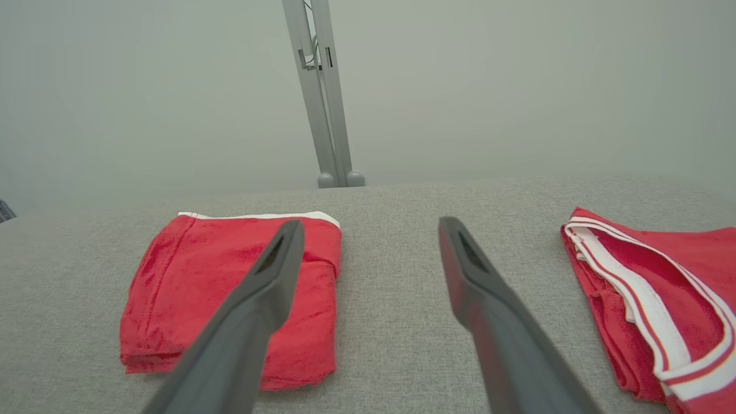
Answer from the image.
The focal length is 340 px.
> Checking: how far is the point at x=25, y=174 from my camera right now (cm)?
Maybe 86.9 centimeters.
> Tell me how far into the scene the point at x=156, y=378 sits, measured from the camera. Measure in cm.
About 24.3 centimeters.
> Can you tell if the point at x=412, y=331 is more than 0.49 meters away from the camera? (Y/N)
N.
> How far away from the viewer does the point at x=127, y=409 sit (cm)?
Close to 22.8 centimeters.
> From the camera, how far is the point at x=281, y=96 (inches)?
Its depth is about 27.0 inches.
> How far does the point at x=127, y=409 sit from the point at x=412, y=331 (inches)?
Approximately 8.2 inches.
